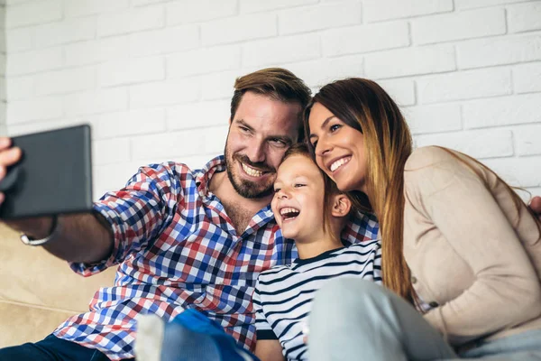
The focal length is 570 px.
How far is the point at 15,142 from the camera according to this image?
2.89ft

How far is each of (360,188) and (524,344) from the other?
605 millimetres

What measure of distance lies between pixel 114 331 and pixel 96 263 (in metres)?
0.31

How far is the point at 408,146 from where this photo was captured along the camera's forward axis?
56.7 inches

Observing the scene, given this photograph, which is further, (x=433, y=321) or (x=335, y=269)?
(x=335, y=269)

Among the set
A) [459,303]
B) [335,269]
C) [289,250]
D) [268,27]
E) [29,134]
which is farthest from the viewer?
[268,27]

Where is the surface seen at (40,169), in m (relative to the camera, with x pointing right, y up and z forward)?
(-0.34, 0.02, 0.85)

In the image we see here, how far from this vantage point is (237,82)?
1.89 metres

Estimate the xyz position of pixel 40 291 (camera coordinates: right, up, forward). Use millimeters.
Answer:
(-705, -338, 1749)

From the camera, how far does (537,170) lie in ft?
5.73

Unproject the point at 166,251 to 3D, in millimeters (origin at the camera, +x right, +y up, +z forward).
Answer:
(-291, -198, 1599)

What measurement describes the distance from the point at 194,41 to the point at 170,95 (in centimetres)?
21

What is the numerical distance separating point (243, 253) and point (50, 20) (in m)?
1.36

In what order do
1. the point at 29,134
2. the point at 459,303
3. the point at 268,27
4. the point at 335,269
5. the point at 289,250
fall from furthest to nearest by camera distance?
the point at 268,27
the point at 289,250
the point at 335,269
the point at 459,303
the point at 29,134

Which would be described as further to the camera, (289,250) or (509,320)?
(289,250)

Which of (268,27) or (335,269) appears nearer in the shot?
(335,269)

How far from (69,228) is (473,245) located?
76cm

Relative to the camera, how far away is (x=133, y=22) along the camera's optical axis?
2.18m

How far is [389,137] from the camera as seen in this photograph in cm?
141

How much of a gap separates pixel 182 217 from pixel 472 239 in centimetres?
86

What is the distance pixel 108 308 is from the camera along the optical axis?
1.55 meters

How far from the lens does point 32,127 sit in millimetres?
2307

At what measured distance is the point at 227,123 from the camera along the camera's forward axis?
6.64ft
